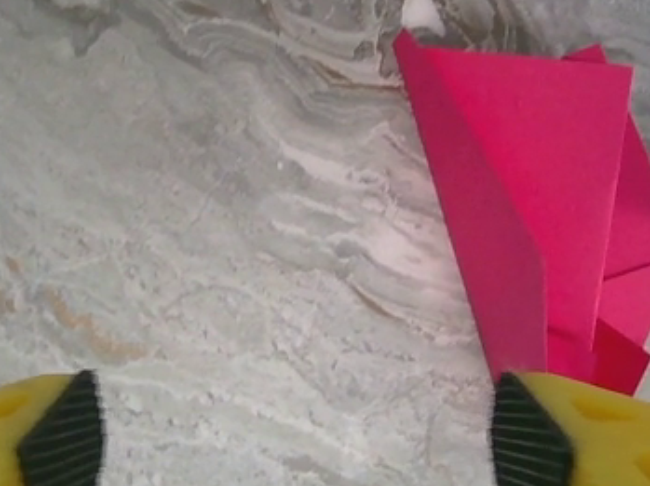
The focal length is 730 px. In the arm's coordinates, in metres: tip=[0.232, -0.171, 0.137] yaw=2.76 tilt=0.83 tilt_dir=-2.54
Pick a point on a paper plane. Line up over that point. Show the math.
Paper plane: pixel (503, 114)
Spot straight below the gripper: (60, 352)
Offset right in the picture ~ 0.139 m
Offset up in the picture ~ 0.077 m
Picture right, in the arm's axes = (cos(yaw), sin(yaw)) = (cos(2.76), sin(2.76)) = (-0.928, 0.372)
Picture up, in the arm's axes = (-sin(yaw), cos(yaw)) = (-0.372, -0.928)
Move = offset right * picture right + offset up * picture up = 0.139 * (-0.928, 0.372) + 0.077 * (-0.372, -0.928) = (-0.158, -0.020) m
Goal = tip + move = (0.232, -0.171) + (-0.158, -0.020) = (0.074, -0.191) m
Length of the move = sqrt((-0.158)**2 + (-0.020)**2) = 0.159 m
Lined up already (within 0.02 m)? 0.159 >= 0.02, so no
